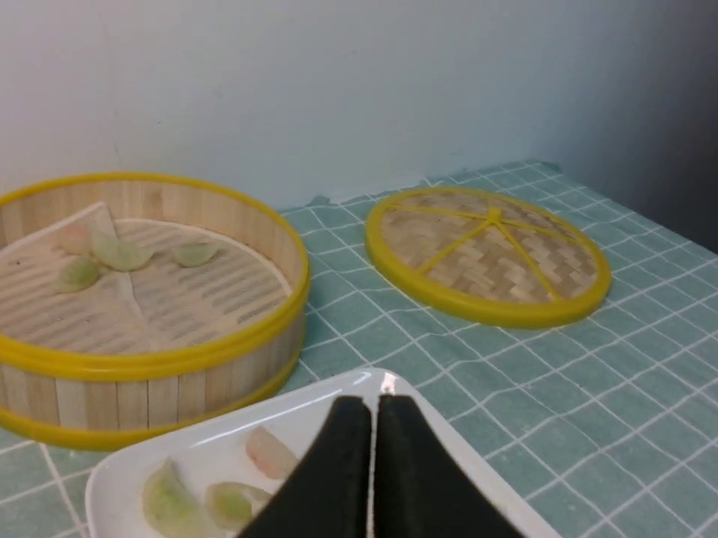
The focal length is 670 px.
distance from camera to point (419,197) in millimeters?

761 mm

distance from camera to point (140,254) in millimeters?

546 mm

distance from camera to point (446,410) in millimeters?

504 mm

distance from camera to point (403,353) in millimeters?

553 mm

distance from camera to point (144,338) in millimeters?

469 mm

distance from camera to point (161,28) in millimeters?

556 mm

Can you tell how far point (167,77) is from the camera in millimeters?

580 mm

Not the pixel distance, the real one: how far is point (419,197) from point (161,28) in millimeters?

328 mm

